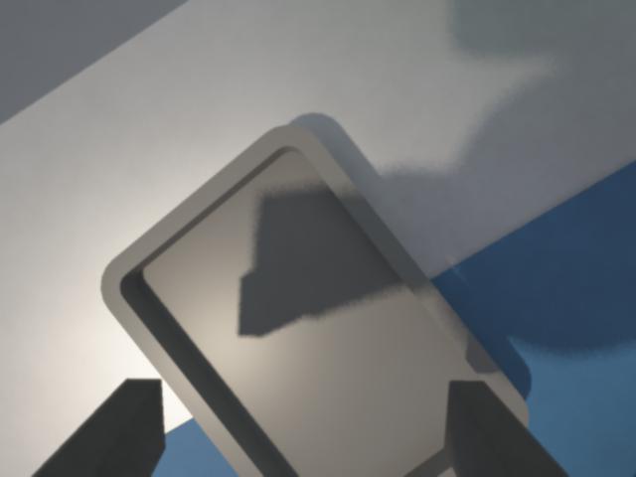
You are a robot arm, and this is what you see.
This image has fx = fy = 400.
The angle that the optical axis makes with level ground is 85°.
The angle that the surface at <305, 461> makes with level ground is 0°.
